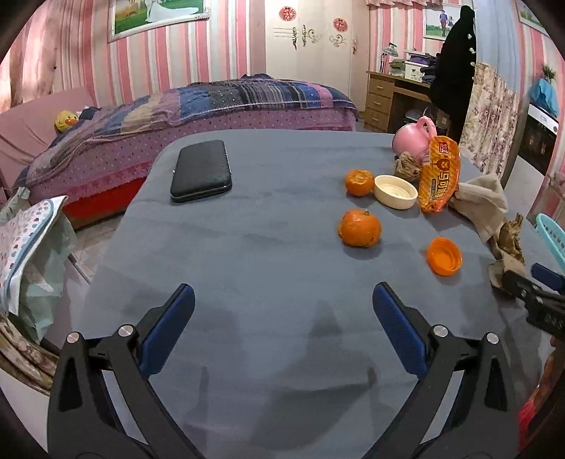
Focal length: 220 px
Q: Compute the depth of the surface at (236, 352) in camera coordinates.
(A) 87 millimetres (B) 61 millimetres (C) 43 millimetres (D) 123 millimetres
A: D
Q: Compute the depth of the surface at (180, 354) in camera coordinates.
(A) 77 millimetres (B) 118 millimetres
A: B
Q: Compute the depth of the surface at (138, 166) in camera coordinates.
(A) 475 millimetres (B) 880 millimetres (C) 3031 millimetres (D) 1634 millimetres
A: B
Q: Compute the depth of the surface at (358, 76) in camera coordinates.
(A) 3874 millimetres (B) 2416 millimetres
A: B
